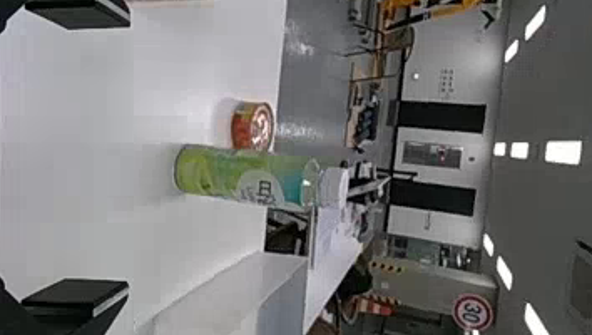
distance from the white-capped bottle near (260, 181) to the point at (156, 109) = 12.3 centimeters
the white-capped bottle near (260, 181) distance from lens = 34.9 centimeters
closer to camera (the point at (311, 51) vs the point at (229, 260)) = the point at (229, 260)
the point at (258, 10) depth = 52.6 centimeters
